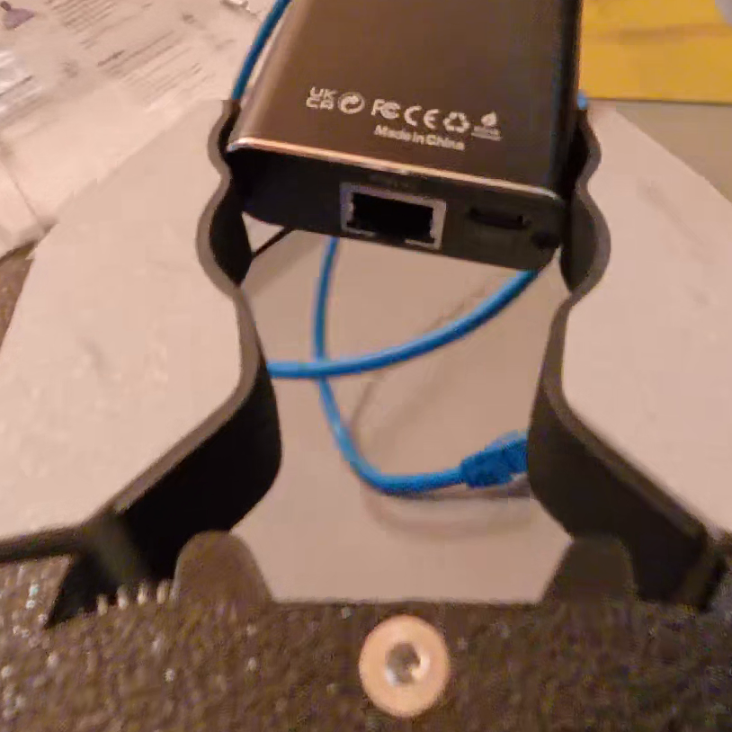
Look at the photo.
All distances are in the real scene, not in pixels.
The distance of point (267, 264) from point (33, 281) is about 44.6 cm.
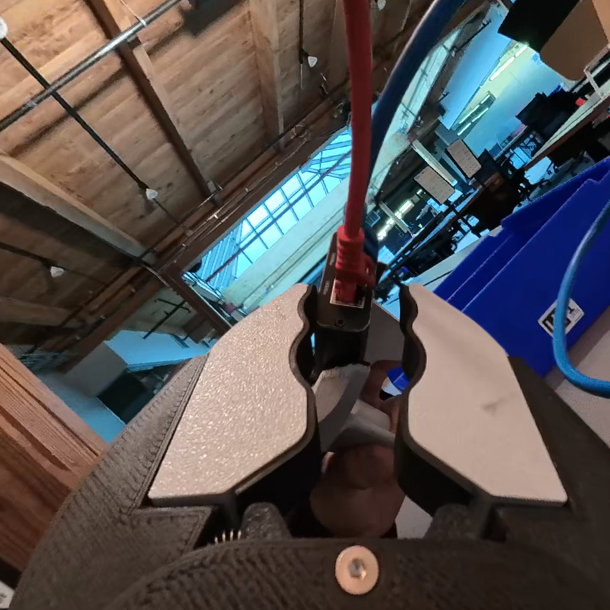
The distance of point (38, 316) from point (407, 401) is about 543.5 cm.
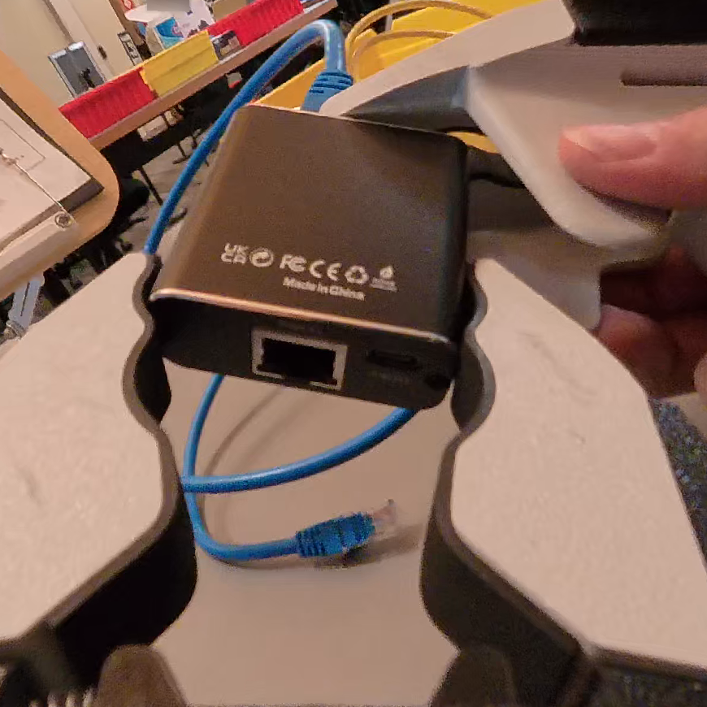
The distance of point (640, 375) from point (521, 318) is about 7.5 cm.
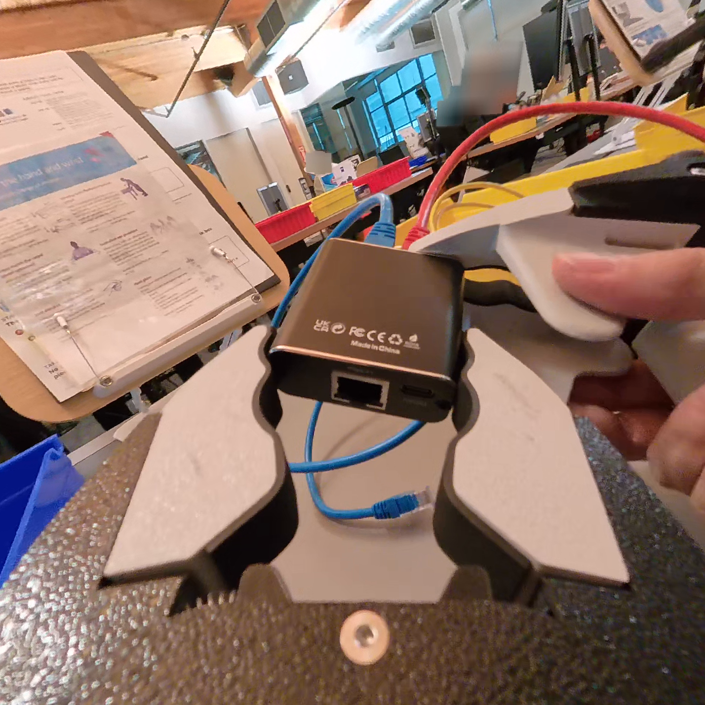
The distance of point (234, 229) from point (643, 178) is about 51.5 cm.
